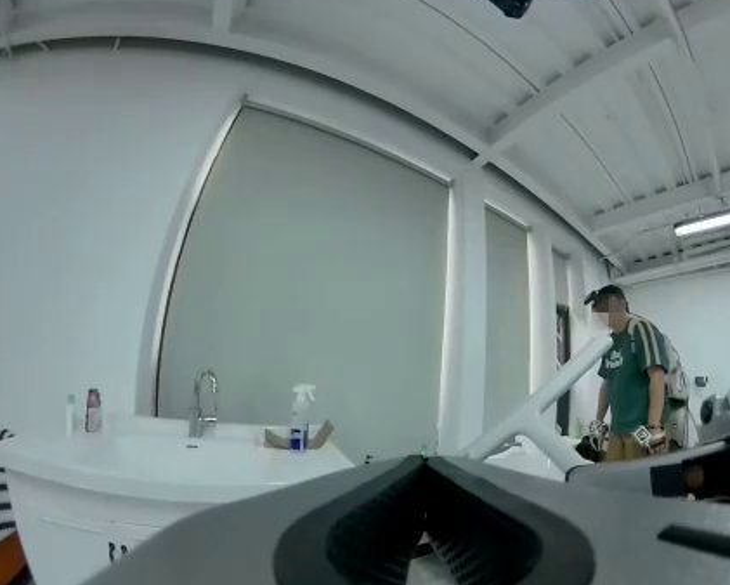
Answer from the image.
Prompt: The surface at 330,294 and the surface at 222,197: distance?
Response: 76 centimeters

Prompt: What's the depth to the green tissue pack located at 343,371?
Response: Green tissue pack not visible

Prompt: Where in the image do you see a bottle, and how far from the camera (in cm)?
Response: 300,419, 86 centimeters

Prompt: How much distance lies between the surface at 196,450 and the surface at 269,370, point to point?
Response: 52 centimeters

